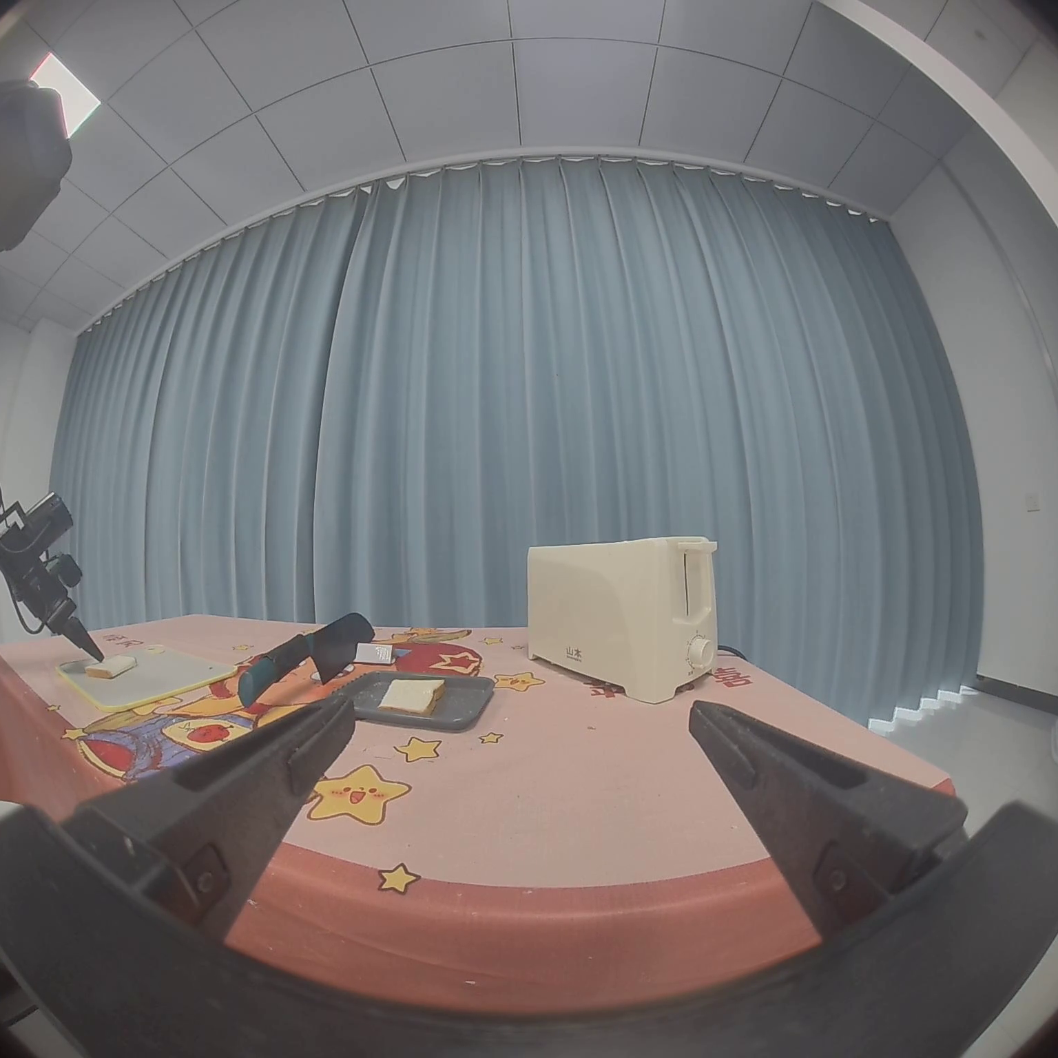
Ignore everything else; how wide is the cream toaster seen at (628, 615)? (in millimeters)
I'd say 150 millimeters.
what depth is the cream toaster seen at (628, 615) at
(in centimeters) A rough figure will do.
34 centimeters or so.
